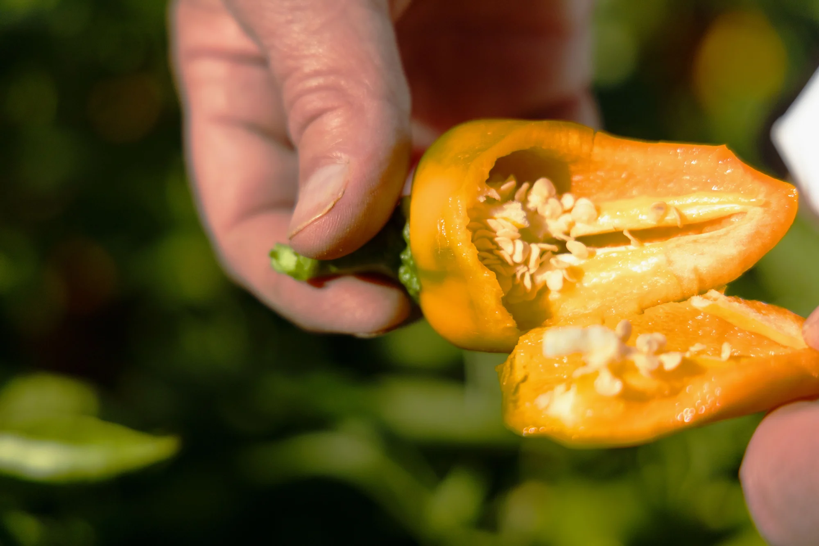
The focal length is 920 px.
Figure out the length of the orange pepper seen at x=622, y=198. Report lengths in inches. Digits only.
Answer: 3
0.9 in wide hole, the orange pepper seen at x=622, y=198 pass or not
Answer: no
